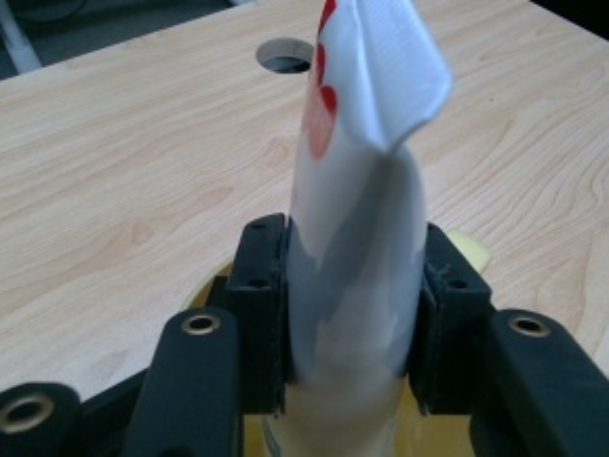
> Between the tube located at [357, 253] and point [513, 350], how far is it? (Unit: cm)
2.7 cm
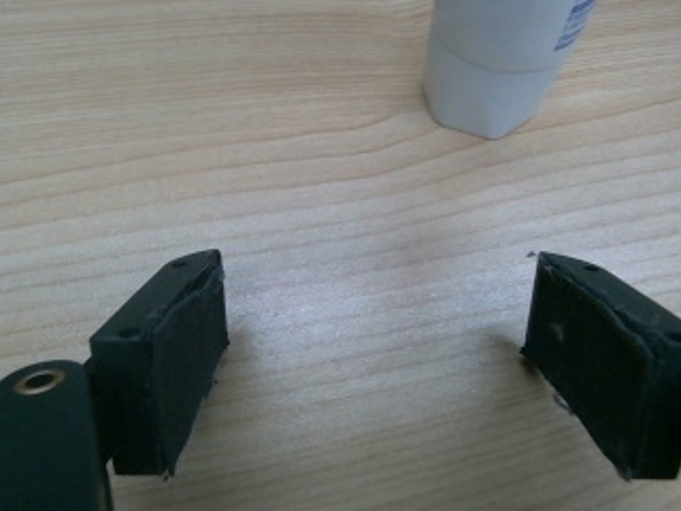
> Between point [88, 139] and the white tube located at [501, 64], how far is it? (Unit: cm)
11.7 cm
